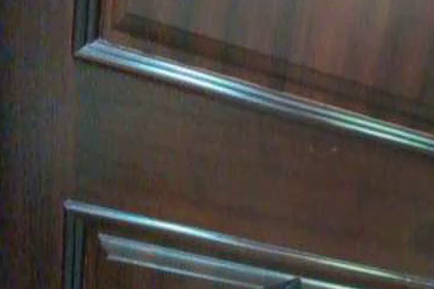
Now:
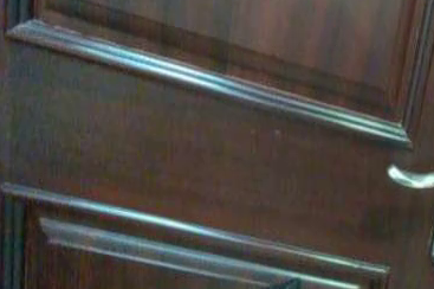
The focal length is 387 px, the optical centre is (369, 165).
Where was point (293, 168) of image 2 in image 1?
[348, 184]
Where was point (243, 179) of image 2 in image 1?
[298, 195]
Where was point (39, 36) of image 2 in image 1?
[105, 55]
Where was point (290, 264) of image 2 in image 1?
[341, 278]
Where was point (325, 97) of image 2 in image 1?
[381, 115]
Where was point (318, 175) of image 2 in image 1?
[372, 191]
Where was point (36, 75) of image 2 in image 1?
[100, 93]
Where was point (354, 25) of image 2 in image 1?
[410, 44]
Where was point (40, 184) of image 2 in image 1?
[101, 200]
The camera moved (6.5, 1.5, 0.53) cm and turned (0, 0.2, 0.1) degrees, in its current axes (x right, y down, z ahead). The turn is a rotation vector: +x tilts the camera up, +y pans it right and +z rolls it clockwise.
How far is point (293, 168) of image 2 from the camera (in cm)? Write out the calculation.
Match in image 1: (348, 184)
Lens distortion: small
With the camera's turn undone = (348, 184) rotated by (0, -0.2, -0.1) degrees = (347, 184)
Parallax in x = 347 - 293 = 54 px
Pixels from centre = 347 - 369 = -22 px
Depth = (focal length × move right - pixels from centre × move ahead) / parallax = (387 × 6.5 - (-22) × 0.53) / 54 = (2515.5 - (-11.66)) / 54 = 2527.16 / 54 = 46.8 cm
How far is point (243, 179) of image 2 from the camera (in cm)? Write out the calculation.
Match in image 1: (298, 195)
Lens distortion: small, but non-square pixels can throw off triangulation
Depth ≈ 47.1 cm
